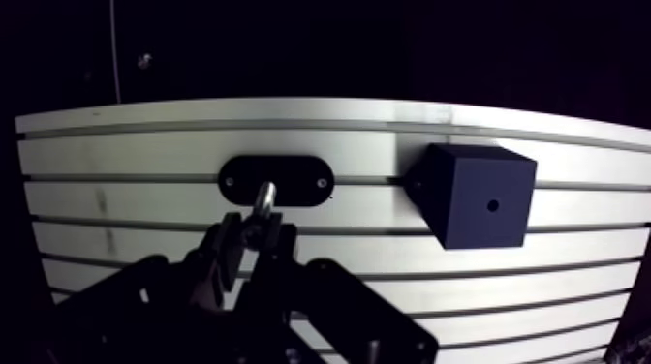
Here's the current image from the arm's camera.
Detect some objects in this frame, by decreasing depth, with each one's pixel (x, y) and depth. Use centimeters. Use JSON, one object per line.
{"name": "black oval plate", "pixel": [304, 181], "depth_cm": 32.3}
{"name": "dark block with hole", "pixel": [468, 197], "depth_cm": 26.7}

